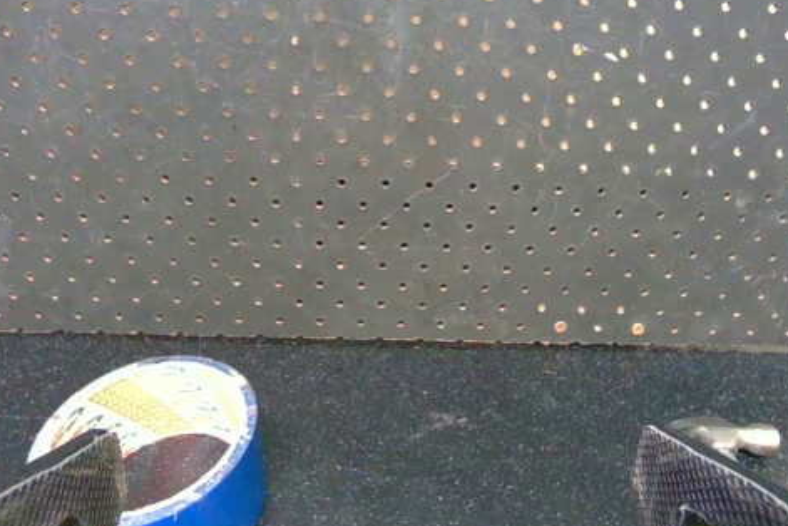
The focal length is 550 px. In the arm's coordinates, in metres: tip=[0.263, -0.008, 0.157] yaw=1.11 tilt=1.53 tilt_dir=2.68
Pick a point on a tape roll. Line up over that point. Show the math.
Tape roll: pixel (158, 448)
Spot straight below the gripper: below the picture
Offset right in the picture ~ -0.111 m
Offset up in the picture ~ 0.122 m
Picture right, in the arm's axes = (cos(yaw), sin(yaw)) = (cos(1.11), sin(1.11)) = (0.445, 0.896)
Picture up, in the arm's axes = (-sin(yaw), cos(yaw)) = (-0.896, 0.445)
Move = offset right * picture right + offset up * picture up = -0.111 * (0.445, 0.896) + 0.122 * (-0.896, 0.445) = (-0.159, -0.045) m
New position = tip + move = (0.263, -0.008) + (-0.159, -0.045) = (0.104, -0.053) m
Length of the move = sqrt((-0.159)**2 + (-0.045)**2) = 0.165 m
Lined up to begin with (within 0.02 m)? 0.165 >= 0.02, so no
